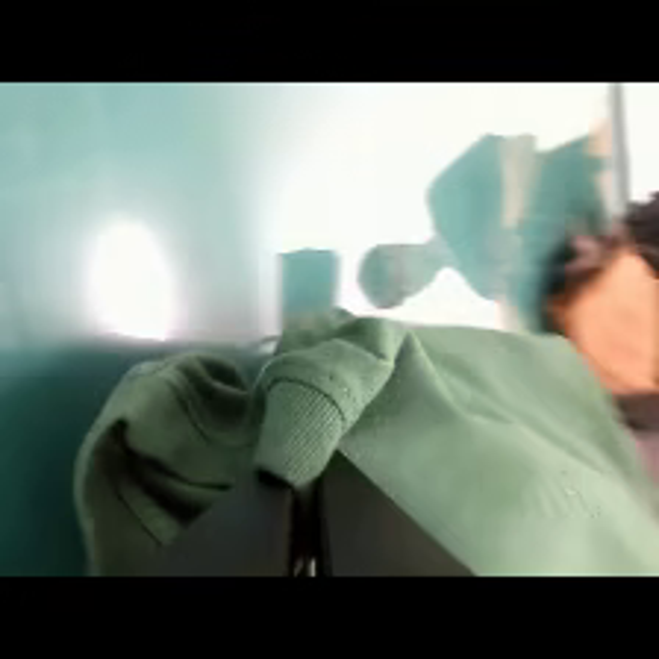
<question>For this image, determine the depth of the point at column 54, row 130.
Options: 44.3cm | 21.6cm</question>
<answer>21.6cm</answer>
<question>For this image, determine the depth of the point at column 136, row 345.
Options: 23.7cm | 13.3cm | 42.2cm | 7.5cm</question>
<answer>23.7cm</answer>
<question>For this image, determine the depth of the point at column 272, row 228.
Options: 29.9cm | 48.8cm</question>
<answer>29.9cm</answer>
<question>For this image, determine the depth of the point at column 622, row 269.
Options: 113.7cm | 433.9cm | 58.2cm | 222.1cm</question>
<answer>58.2cm</answer>
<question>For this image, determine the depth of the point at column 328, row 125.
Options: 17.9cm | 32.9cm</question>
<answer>32.9cm</answer>
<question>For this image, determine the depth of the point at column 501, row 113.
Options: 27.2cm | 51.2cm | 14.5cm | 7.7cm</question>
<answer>51.2cm</answer>
